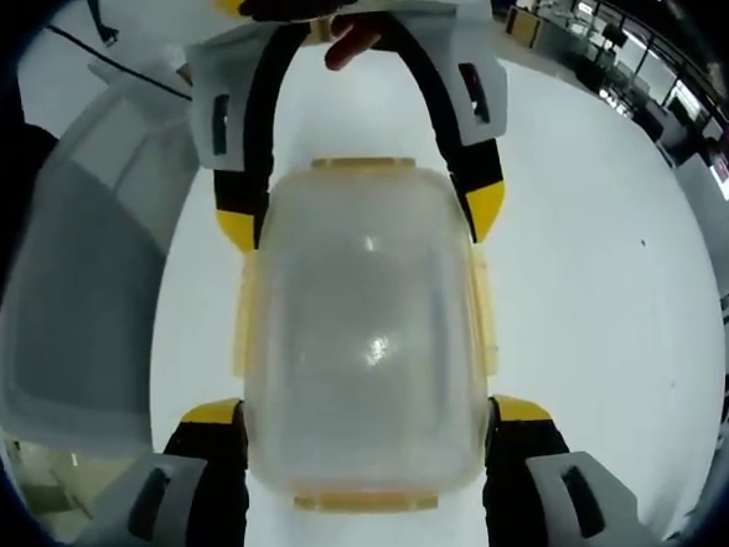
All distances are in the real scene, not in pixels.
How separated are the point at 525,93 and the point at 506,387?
480 millimetres

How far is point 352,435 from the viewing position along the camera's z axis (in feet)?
0.385

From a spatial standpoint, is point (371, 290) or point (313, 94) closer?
point (371, 290)

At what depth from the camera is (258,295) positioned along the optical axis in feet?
0.446

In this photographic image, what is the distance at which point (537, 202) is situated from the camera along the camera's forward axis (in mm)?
225

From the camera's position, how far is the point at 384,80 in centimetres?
31.3

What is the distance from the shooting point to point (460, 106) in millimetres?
71

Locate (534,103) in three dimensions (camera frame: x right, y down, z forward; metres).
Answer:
(0.297, -0.297, 0.314)

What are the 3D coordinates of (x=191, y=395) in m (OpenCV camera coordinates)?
(-0.142, 0.099, 0.165)

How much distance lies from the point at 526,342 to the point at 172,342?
296mm

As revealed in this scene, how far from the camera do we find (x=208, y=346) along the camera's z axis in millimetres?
180

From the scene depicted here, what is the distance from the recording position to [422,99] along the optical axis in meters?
0.289

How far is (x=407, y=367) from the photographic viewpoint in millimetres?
132

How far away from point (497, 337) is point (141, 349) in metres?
0.321

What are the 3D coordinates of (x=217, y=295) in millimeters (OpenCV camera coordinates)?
(-123, 18, 195)

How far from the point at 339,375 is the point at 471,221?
0.102 m

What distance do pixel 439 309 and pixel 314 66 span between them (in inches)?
17.54

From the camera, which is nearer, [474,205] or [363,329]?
[474,205]

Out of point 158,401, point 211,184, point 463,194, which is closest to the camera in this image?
point 463,194

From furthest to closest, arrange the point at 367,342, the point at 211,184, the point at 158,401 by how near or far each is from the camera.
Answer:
the point at 211,184
the point at 158,401
the point at 367,342

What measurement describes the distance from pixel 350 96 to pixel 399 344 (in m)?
0.318

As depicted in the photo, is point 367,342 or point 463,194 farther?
point 367,342

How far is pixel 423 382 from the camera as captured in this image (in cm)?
12.8
